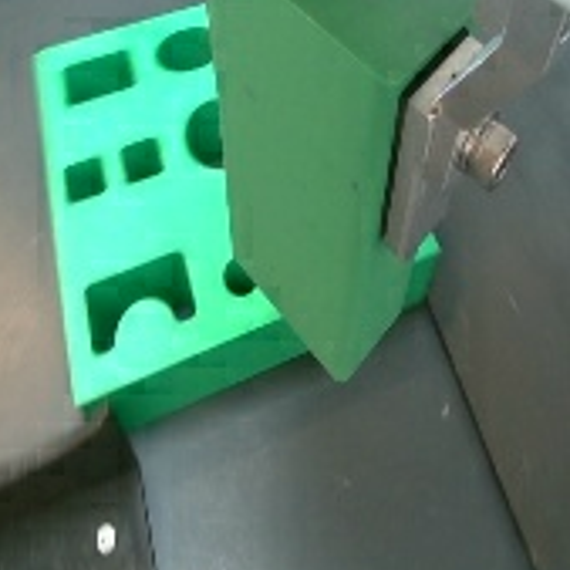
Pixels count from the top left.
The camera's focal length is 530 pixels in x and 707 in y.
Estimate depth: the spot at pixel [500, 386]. roughly 0.326 meters
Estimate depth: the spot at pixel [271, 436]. roughly 0.338 meters
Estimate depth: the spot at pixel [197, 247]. roughly 0.332 meters
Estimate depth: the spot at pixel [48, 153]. roughly 0.360 meters
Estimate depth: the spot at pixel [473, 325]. roughly 0.343 meters
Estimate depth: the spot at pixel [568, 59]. roughly 0.315 meters
